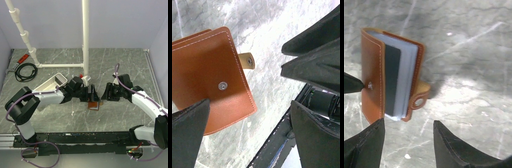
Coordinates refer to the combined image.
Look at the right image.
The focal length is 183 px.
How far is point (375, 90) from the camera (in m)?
0.192
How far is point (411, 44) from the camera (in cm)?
18.7
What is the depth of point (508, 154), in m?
0.191
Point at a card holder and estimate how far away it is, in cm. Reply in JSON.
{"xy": [372, 63], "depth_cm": 18.5}
